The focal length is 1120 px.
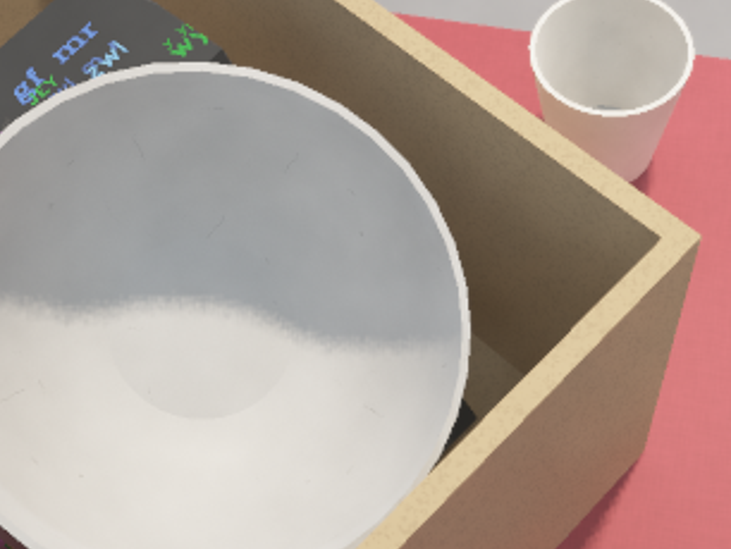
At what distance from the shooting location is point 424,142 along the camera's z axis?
1.669 feet

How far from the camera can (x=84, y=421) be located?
0.440m

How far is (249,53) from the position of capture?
599mm

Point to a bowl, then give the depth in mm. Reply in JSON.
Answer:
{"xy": [189, 330], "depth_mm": 456}

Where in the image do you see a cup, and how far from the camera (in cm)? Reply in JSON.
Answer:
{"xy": [610, 72], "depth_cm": 68.4}

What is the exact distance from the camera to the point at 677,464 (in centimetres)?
58.5

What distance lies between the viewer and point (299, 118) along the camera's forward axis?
413 millimetres

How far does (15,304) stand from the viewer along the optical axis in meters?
0.426
